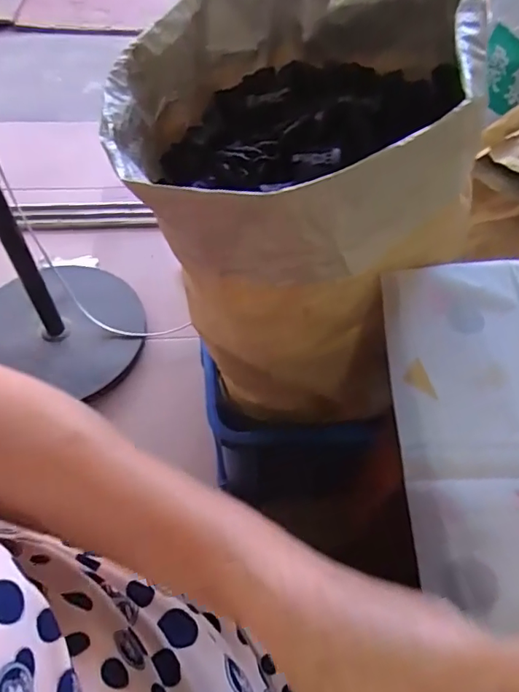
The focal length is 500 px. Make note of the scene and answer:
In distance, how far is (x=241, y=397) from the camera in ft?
2.302

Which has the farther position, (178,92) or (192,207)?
(178,92)

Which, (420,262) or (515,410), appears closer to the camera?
(515,410)

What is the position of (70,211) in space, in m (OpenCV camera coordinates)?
(-0.465, -0.331, 1.241)

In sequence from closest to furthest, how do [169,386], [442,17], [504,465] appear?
[504,465]
[442,17]
[169,386]

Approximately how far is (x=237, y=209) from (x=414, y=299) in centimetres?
17.9

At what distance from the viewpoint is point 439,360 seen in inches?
15.65

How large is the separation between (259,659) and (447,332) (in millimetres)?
277

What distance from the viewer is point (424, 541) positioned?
0.334 meters

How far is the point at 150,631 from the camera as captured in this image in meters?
0.299

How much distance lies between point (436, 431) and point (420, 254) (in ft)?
0.511

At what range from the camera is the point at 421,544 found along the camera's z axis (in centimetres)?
33.4

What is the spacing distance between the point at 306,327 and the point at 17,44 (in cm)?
196.0

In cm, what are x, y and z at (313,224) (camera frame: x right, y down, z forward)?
(3.5, -8.0, 32.4)

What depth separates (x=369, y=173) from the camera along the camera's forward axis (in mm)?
309

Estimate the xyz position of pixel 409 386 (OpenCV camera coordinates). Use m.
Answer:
(0.115, 0.031, 0.382)

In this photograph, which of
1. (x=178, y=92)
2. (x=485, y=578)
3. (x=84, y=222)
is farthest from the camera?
(x=84, y=222)

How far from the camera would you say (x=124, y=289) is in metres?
1.145

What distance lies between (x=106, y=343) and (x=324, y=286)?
75.4 cm

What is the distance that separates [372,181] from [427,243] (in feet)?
0.415

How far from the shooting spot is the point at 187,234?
37.3cm

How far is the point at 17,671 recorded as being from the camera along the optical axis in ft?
0.686

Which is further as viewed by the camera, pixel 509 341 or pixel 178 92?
pixel 178 92
